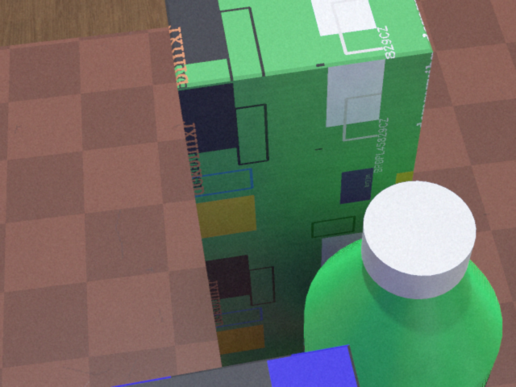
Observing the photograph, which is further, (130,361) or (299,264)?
(130,361)

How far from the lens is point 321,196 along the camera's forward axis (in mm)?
326

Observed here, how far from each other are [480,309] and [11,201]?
0.892ft

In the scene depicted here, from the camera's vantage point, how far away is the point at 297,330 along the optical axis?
0.406 metres

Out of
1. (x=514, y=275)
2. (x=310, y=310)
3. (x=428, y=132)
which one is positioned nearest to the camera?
(x=310, y=310)

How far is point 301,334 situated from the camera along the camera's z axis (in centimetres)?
40.9

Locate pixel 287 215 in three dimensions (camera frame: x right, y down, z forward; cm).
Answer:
(1.0, 0.7, 33.2)

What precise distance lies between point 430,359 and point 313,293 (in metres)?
0.045

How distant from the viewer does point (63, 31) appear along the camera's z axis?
156.4 cm

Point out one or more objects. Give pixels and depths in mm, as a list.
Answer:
- bottle (409, 295): 266 mm

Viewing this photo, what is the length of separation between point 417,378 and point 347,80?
8.9cm

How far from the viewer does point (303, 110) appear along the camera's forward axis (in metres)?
0.287

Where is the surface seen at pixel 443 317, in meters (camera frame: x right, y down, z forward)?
(0.052, 0.035, 0.277)

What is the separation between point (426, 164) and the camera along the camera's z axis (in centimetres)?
48.8

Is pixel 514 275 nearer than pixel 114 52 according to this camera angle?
Yes

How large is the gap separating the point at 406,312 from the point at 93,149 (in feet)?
0.868

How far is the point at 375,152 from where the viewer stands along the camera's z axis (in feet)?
1.017

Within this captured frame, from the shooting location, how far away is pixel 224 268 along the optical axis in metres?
0.354
